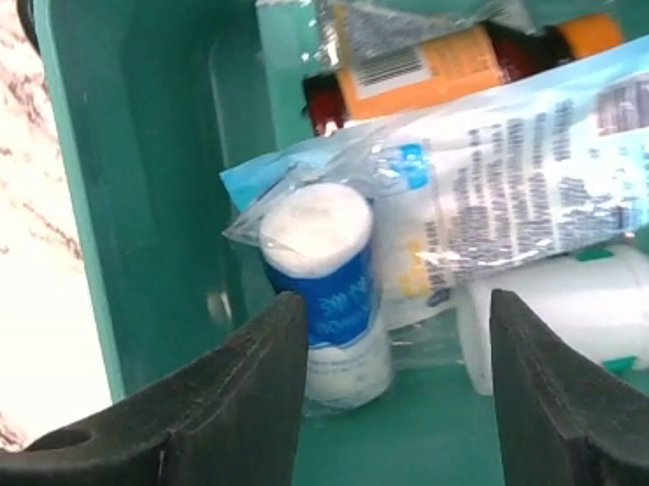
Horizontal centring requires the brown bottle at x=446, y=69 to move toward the left.
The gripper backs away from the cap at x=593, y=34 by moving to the left.
